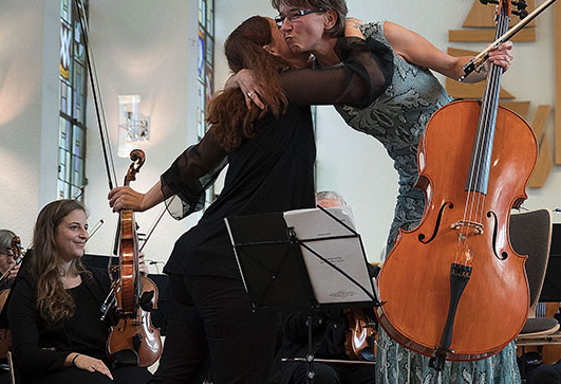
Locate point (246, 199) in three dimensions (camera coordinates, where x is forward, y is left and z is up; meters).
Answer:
(2.10, 0.08, -0.02)

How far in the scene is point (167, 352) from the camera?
2.12m

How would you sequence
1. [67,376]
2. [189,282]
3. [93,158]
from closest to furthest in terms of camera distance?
[189,282] < [67,376] < [93,158]

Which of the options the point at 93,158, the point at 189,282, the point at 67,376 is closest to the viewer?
the point at 189,282

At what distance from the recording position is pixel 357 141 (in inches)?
360

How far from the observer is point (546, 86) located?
8.81m

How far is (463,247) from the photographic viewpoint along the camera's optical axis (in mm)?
2143

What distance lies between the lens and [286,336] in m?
4.32

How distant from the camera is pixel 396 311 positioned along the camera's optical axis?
2145 mm

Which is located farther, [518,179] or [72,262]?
[72,262]

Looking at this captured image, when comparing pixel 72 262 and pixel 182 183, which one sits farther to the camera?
pixel 72 262

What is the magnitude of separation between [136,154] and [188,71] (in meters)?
4.71

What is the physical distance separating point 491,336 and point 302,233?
0.52m

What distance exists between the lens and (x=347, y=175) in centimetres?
908

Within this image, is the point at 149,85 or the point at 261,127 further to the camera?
the point at 149,85

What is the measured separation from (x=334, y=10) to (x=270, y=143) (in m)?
0.40

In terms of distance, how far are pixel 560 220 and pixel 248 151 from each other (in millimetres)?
7106

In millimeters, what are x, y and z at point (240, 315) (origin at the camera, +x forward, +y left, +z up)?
(2016, 93, -286)

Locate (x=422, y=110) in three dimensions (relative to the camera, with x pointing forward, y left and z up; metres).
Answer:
(2.44, -0.40, 0.23)

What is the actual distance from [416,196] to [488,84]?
0.39 m

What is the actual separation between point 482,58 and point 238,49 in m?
0.68

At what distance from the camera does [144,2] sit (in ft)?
25.3

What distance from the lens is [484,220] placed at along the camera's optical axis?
2178mm
